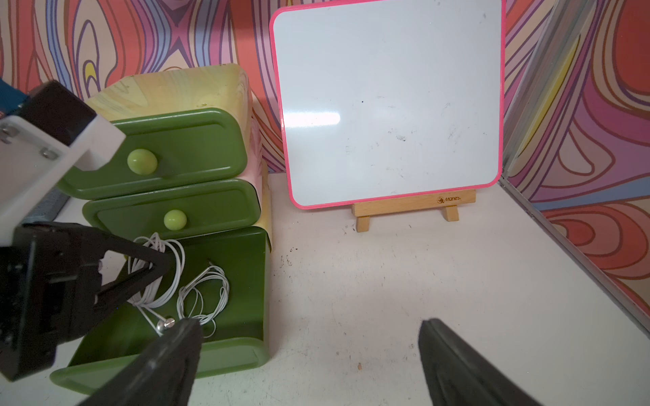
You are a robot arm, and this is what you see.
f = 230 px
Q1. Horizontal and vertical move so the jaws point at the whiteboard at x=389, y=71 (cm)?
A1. 11.2 cm to the right and 10.0 cm up to line up with the whiteboard.

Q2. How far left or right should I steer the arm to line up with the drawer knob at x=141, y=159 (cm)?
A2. Should be 17.3 cm to the left.

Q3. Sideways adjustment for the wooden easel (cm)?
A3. It's 21.9 cm to the right.

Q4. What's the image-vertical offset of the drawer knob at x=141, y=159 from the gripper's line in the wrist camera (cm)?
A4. Jog 2.3 cm up.

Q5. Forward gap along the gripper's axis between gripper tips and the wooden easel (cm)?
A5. 27.6 cm from the fingertips.

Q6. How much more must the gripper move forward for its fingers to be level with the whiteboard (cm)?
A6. Approx. 33.1 cm.

